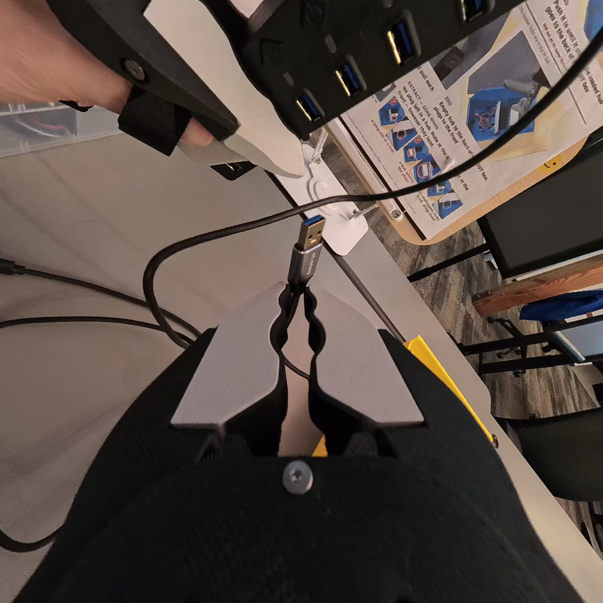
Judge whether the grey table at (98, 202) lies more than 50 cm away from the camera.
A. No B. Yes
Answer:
A
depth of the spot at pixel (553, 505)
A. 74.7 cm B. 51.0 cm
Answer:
A
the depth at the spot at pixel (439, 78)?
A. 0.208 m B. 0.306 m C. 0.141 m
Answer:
B
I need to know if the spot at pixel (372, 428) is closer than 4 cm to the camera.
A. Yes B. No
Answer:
B
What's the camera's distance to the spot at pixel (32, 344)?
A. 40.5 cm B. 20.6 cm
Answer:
B
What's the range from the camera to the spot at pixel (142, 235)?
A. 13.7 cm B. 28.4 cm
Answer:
B
